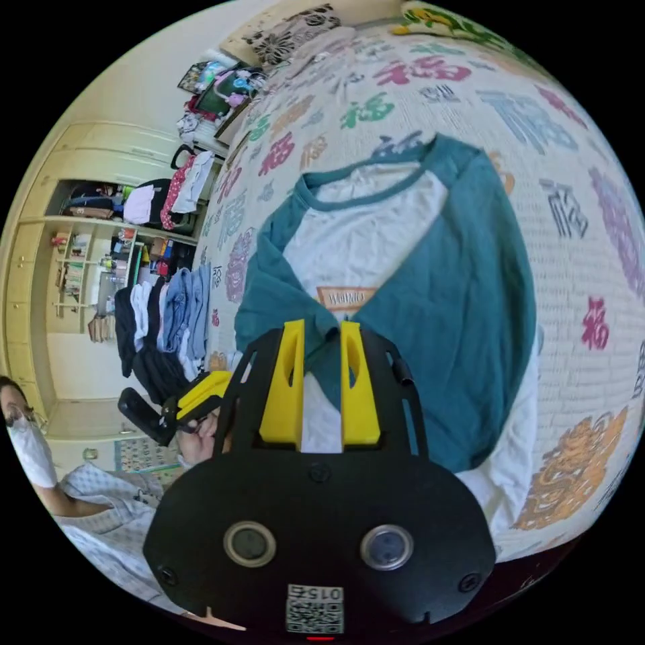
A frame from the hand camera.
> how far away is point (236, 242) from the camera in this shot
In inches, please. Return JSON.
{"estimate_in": 14.2}
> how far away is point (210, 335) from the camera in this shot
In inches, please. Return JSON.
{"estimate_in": 16.9}
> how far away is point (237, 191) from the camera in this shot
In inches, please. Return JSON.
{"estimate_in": 15.7}
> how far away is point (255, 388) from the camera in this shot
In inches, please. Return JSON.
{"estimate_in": 2.9}
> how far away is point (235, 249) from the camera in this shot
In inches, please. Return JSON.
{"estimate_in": 14.2}
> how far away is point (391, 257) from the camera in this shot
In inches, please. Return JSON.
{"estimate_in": 6.2}
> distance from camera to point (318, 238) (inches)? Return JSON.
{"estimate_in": 8.3}
